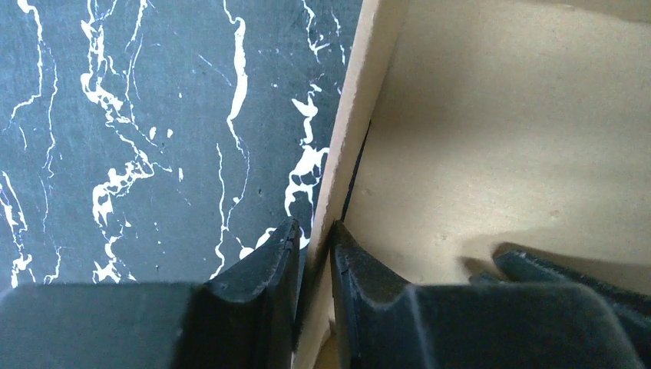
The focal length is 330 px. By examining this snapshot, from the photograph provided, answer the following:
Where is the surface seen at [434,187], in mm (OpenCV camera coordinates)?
(53, 0, 152)

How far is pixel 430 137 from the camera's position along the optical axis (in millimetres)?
147

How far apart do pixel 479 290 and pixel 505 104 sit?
0.415ft

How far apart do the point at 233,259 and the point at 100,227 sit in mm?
99

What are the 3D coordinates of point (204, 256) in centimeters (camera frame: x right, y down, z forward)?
(-6.9, 4.1, 20.0)

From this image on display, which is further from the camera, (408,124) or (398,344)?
(408,124)

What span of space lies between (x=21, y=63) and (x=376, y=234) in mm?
238

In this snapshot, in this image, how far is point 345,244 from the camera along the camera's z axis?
0.113 m

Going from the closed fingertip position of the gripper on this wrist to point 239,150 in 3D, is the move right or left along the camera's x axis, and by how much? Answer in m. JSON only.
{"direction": "left", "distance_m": 0.040}

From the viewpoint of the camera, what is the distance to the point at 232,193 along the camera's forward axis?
184mm

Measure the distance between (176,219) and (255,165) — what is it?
65 millimetres

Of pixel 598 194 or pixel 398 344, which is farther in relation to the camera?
pixel 598 194

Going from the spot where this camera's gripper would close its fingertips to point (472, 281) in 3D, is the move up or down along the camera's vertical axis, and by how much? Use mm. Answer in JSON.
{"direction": "down", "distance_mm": 27}

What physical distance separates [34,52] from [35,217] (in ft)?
0.371

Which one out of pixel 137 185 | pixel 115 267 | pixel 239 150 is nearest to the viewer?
pixel 239 150

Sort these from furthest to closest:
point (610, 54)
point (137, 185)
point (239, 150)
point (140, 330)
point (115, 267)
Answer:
1. point (115, 267)
2. point (137, 185)
3. point (239, 150)
4. point (610, 54)
5. point (140, 330)

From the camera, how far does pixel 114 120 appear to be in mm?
194

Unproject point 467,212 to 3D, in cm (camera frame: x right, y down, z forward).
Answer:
(6.7, 1.1, 15.0)

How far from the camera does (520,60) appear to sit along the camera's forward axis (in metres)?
0.130

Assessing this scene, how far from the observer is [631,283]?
138mm

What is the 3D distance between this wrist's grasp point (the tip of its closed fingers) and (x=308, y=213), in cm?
2.5

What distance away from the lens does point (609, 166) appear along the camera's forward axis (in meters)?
0.131

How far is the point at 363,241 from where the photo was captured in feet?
0.553

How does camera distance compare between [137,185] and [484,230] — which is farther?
[137,185]

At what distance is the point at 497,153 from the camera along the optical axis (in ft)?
0.462

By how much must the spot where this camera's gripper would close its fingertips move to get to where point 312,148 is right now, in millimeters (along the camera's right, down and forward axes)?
(-1, -37, 16)

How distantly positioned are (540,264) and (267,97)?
0.142 meters
